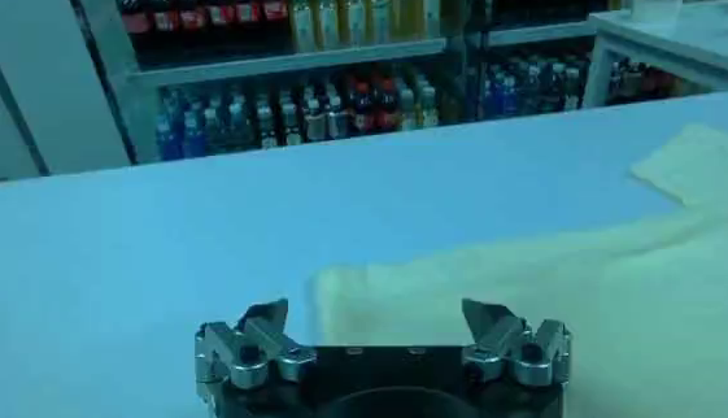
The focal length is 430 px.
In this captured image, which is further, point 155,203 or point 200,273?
point 155,203

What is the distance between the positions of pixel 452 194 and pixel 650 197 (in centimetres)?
20.4

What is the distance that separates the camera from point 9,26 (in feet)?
5.64

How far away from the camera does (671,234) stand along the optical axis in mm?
404

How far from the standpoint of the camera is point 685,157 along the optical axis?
0.52 meters

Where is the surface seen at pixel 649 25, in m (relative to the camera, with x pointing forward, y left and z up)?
(1.074, -0.711, 0.458)

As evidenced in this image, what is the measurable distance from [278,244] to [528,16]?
1322 millimetres

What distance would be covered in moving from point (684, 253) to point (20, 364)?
1.789ft

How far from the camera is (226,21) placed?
52.47 inches

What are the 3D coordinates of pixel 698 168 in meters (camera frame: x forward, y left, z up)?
(0.498, -0.384, 0.047)

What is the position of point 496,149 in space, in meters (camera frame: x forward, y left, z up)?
(0.557, -0.170, 0.076)

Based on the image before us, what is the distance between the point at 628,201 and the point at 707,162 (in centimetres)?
14.9

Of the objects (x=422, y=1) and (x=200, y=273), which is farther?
(x=422, y=1)

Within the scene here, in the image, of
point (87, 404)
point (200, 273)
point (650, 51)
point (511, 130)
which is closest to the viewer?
point (87, 404)

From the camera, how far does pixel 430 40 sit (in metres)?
1.35

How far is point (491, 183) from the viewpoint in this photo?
1.597 ft

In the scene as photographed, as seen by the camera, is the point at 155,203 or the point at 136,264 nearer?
the point at 136,264

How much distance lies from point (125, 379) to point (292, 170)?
11.87 inches

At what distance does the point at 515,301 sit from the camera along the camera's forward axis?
0.34m

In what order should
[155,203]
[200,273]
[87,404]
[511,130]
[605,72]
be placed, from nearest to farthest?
[87,404], [200,273], [155,203], [511,130], [605,72]

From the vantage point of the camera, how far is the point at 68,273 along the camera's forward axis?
386mm

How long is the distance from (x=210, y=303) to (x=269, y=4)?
1201 millimetres

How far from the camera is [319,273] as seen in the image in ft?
1.24
